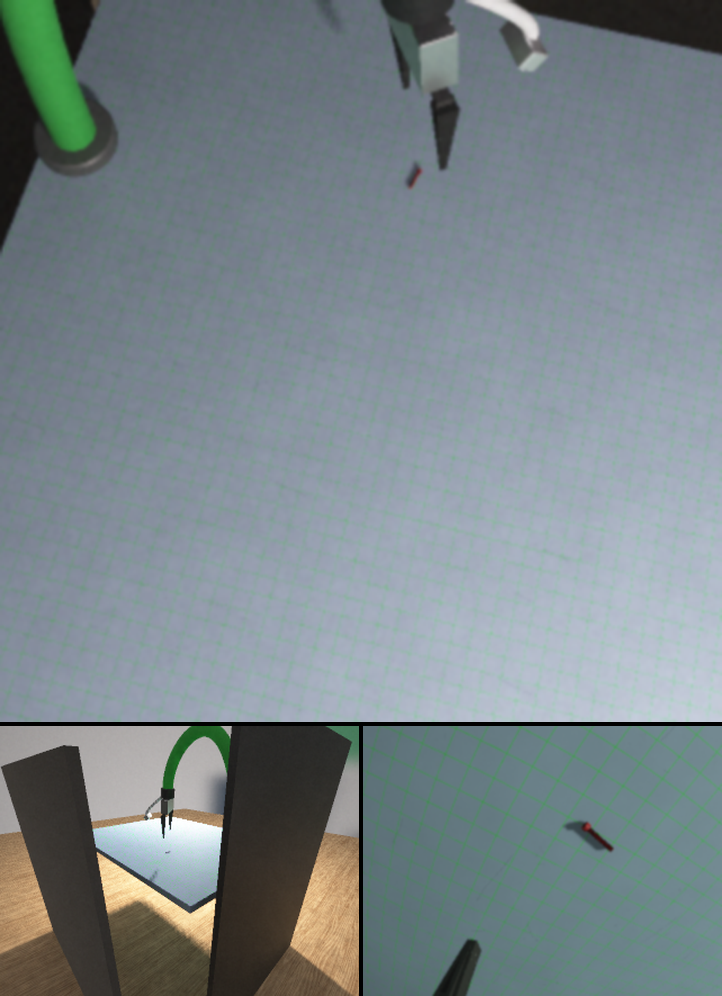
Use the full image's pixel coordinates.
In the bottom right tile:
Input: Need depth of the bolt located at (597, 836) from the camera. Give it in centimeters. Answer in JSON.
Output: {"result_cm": 19.0}
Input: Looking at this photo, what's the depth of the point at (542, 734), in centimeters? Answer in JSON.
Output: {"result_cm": 16.4}
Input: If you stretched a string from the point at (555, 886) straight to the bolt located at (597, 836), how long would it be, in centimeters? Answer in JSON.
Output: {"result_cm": 5.3}
